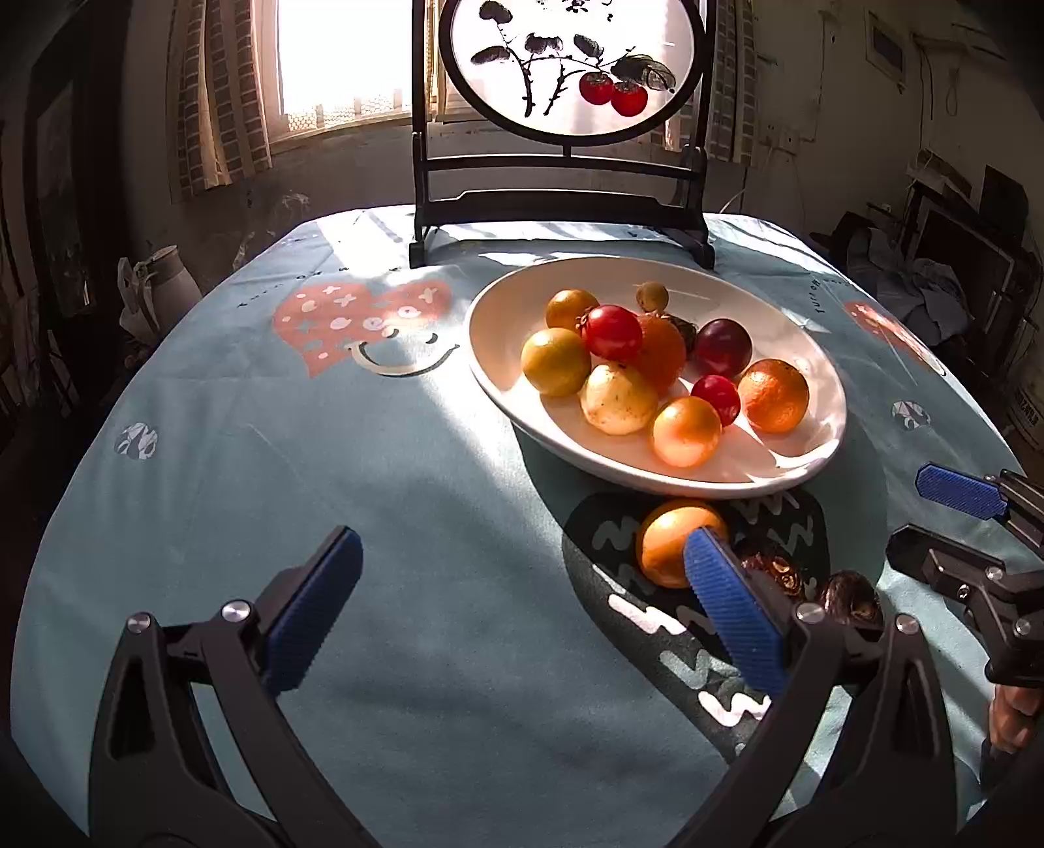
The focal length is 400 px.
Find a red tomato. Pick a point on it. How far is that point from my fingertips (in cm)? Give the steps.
Where the fingertips would meet: at (521, 518), depth: about 13.1 cm
Red tomato: at (611, 331), depth: about 19.7 cm
Forward = object depth - fingertip depth = 19.7 - 13.1 = 6.6 cm
Right of the fingertips: about 4.5 cm
Down from the fingertips: about -7.7 cm
Straight-line distance = sqrt(forward^2 + right^2 + down^2) = sqrt(6.6^2 + 4.5^2 + (-7.7)^2) = 11.1 cm
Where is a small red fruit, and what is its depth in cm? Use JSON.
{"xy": [596, 83], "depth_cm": 33.3}
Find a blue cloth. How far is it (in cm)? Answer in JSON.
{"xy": [465, 705], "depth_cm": 11.6}
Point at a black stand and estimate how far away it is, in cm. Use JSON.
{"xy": [683, 222], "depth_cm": 45.0}
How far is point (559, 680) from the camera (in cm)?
12.4
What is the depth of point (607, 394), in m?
0.189
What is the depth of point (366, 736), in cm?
10.2
